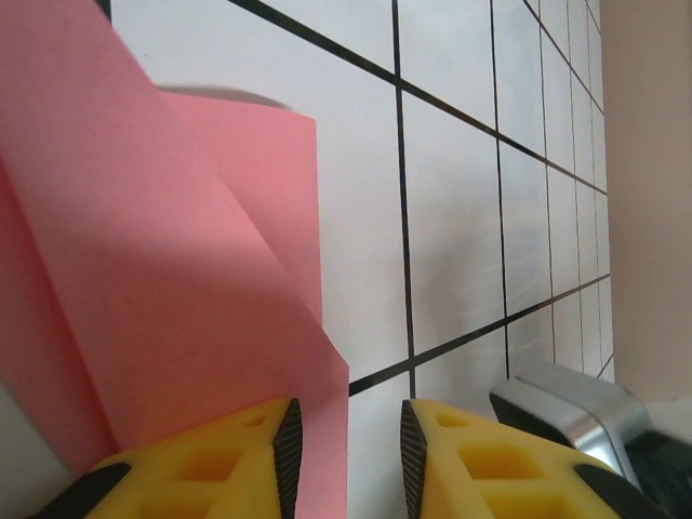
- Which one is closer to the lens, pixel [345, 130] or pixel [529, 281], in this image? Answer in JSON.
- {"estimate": "pixel [345, 130]"}
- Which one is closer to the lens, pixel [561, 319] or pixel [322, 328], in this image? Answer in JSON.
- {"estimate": "pixel [322, 328]"}
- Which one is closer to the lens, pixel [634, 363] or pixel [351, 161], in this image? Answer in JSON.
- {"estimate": "pixel [351, 161]"}
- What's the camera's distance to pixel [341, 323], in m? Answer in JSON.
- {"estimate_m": 0.123}
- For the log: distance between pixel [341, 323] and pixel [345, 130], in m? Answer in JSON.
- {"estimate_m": 0.057}
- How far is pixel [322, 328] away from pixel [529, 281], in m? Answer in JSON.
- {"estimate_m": 0.192}
